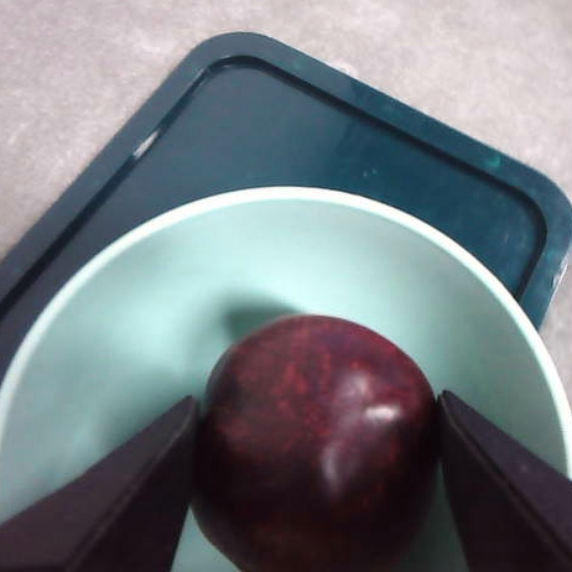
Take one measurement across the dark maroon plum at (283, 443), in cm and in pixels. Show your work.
Physical size ≈ 4.8 cm
Edges: (193, 443), (436, 443)
Size in the image = 436 - 193 = 243 px
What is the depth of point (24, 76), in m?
0.22
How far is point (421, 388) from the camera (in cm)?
11.3
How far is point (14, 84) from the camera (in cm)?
22.2
